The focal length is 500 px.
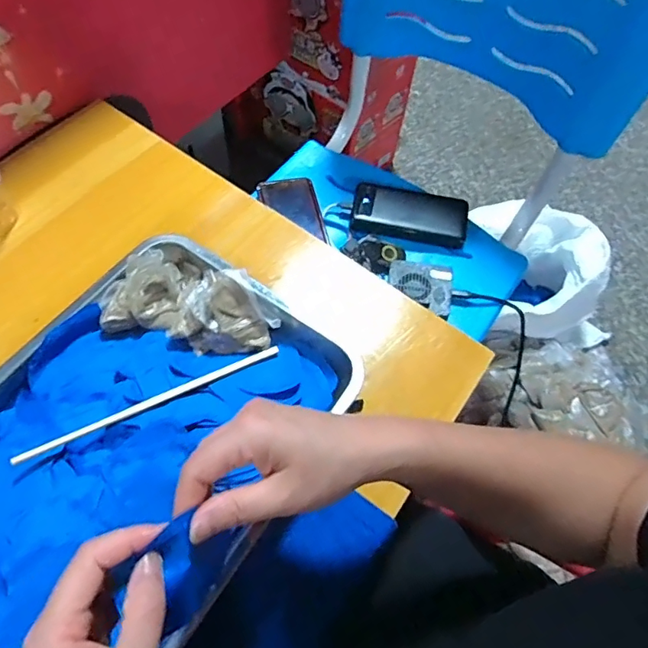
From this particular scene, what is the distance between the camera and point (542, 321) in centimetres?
89.4

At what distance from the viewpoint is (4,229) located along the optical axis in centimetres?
55.5

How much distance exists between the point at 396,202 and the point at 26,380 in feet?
1.63

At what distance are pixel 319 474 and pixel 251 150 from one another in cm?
134.5

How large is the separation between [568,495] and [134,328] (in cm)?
38.5

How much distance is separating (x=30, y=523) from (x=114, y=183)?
1.302ft

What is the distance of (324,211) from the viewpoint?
702 millimetres

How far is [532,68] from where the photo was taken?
1.879 feet

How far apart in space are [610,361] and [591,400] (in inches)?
13.04

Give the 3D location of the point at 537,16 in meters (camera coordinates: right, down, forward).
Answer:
(0.242, -0.351, 0.537)

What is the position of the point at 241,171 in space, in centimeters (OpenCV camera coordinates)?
(-26.1, -47.9, 148.9)

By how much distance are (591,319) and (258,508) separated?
1.16 metres

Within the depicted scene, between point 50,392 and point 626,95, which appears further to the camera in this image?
point 626,95

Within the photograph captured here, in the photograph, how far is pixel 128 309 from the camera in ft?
1.54

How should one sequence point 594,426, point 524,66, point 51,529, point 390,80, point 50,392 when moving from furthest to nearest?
1. point 390,80
2. point 594,426
3. point 524,66
4. point 50,392
5. point 51,529

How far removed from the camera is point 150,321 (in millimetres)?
482

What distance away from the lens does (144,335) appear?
1.574 feet

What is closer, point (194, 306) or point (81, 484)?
point (81, 484)

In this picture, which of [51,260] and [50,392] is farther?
[51,260]

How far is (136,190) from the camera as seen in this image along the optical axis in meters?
0.60

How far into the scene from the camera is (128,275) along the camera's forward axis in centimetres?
47.1

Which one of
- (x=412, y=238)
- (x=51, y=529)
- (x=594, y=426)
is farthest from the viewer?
(x=594, y=426)

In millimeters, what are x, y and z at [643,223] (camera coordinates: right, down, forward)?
(911, -295, 1429)
